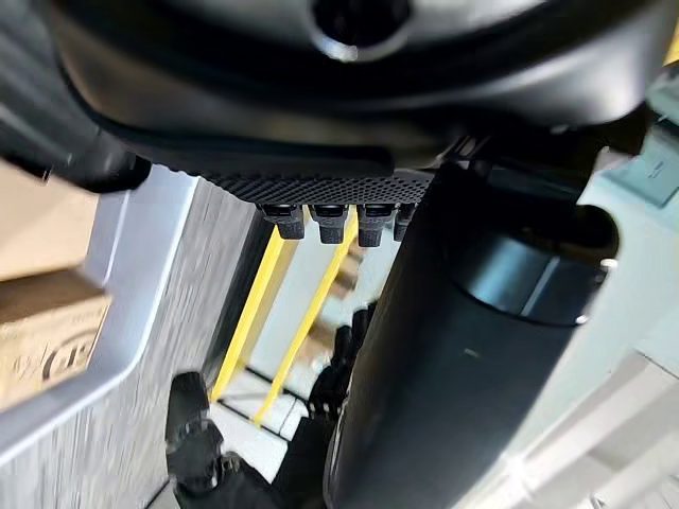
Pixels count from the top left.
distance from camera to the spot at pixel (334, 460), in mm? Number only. 89
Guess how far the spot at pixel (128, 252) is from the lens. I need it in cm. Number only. 48.3
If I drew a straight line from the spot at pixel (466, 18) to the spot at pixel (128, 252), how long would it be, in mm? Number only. 569
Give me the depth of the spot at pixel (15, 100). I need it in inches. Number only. 9.6
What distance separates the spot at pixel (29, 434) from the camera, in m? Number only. 0.396
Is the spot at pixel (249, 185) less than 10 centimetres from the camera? Yes.
